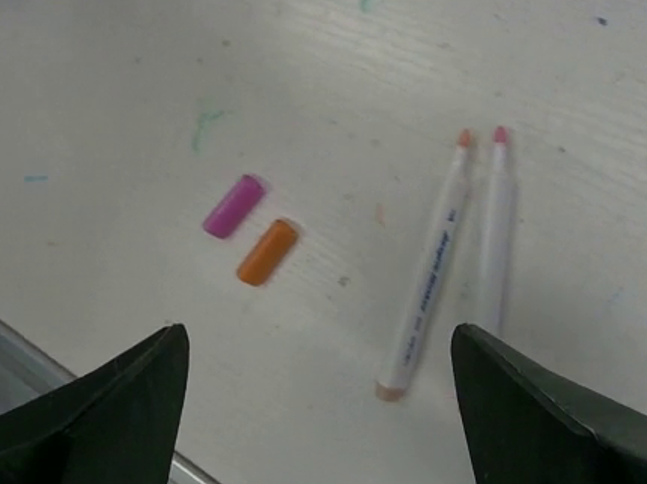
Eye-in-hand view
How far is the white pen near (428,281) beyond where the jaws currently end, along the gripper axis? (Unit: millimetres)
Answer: 54 mm
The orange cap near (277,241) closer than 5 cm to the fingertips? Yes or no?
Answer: no
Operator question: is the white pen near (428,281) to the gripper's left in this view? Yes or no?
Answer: no
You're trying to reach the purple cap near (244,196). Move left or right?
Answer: left
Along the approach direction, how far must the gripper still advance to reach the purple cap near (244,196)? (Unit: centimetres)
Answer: 10 cm
